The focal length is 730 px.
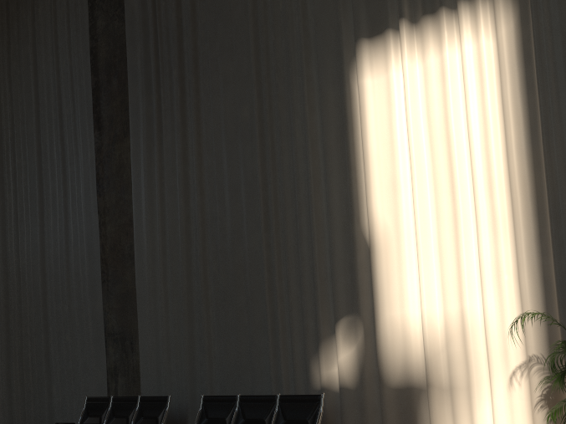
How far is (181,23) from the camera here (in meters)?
10.2

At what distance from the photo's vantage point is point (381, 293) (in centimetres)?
736

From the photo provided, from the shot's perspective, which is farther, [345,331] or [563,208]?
[345,331]

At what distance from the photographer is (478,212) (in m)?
6.69

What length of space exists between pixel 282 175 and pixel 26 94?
633 cm

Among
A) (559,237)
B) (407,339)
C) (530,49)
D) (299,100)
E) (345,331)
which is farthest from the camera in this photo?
(299,100)

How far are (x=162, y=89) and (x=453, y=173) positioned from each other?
4.80 m

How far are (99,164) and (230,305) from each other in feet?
12.5

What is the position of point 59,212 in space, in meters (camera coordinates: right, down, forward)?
(-3.51, 0.03, 11.93)

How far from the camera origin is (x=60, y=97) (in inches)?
480

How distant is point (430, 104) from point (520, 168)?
1191 millimetres

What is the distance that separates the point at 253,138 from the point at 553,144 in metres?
3.81

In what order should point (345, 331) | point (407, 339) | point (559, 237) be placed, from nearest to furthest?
point (559, 237) < point (407, 339) < point (345, 331)

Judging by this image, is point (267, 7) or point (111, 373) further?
point (111, 373)

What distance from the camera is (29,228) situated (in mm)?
12677

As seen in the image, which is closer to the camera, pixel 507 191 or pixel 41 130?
pixel 507 191

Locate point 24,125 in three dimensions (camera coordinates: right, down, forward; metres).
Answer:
(-4.35, -1.44, 13.00)

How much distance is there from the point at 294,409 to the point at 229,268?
2457mm

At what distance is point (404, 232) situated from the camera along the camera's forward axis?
7.28 metres

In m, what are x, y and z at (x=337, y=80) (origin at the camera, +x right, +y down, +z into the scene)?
(0.59, -1.41, 8.12)

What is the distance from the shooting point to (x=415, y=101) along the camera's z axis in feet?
24.1

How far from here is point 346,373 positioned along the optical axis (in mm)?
7596

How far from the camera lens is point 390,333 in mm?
7272
